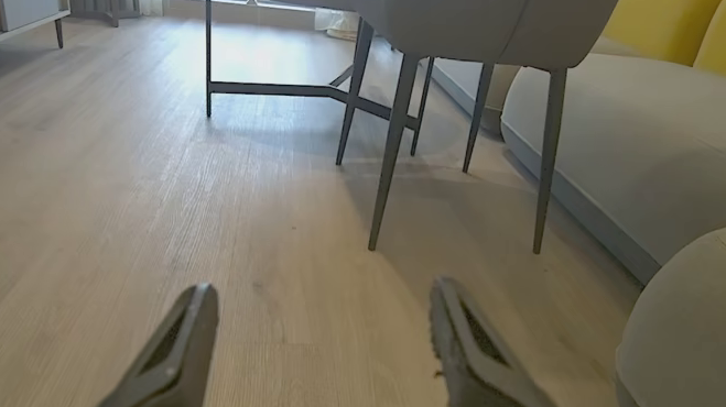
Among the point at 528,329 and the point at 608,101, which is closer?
the point at 528,329

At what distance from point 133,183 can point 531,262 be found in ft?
3.285

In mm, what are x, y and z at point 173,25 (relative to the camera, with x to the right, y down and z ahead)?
(-1261, -1185, 3529)

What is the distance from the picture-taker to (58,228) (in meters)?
1.124

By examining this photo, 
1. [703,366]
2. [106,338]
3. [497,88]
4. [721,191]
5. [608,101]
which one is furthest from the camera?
[497,88]

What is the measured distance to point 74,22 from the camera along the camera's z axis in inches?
128.57

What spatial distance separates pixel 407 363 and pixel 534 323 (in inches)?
11.41

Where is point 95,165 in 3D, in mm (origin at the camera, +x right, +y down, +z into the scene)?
(-737, -106, 1436)

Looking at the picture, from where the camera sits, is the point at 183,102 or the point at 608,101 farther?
the point at 183,102

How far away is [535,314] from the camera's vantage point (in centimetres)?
103.5

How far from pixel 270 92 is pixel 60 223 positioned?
0.898 m

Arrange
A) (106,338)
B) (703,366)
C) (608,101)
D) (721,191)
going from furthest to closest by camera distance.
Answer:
(608,101), (721,191), (106,338), (703,366)

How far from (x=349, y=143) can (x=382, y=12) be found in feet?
2.371

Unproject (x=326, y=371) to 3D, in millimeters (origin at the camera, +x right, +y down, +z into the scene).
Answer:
(-58, 264, 831)

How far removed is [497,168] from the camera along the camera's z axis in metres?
1.727

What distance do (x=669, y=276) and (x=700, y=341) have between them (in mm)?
97

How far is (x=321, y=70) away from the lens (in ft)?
8.918

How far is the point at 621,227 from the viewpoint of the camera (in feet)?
3.854

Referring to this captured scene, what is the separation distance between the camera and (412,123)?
1.788 metres

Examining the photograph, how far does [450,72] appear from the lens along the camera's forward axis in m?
2.498

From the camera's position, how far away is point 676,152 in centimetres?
106.5

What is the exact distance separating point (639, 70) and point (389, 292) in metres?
1.001
